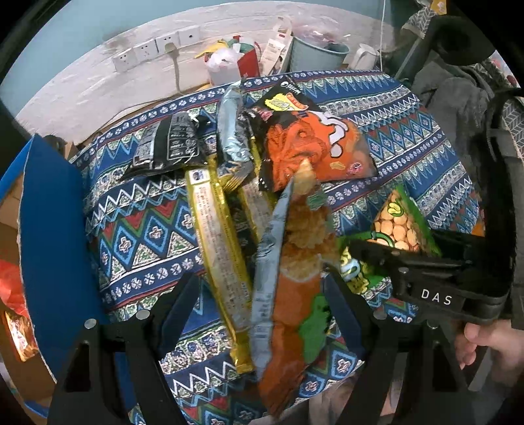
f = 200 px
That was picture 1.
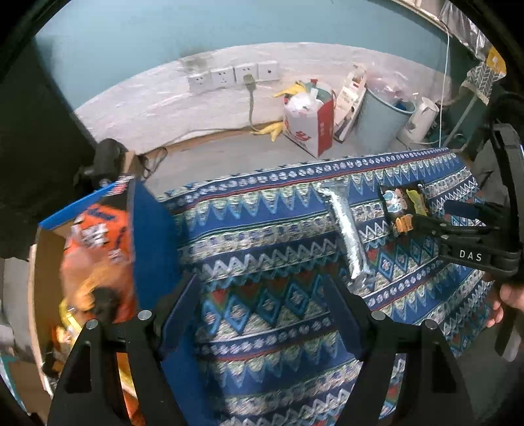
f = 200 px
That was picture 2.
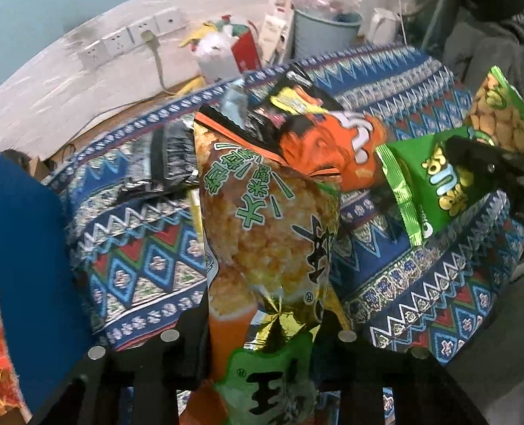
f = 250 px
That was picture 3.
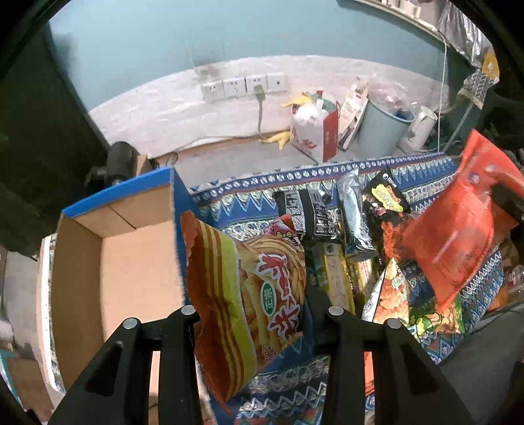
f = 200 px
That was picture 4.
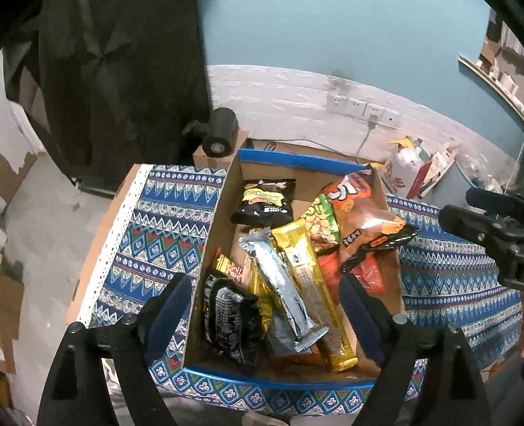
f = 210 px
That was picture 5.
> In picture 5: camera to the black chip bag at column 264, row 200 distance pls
Approx. 30 cm
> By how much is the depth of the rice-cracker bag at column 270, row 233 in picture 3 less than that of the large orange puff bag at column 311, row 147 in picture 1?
7 cm
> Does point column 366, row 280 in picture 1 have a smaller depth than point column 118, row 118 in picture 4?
Yes
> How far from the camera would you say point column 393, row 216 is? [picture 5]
Approx. 20 cm
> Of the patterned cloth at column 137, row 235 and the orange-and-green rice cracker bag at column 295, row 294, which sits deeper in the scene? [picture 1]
The patterned cloth
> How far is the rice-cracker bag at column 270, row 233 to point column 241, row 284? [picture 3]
Approx. 2 cm
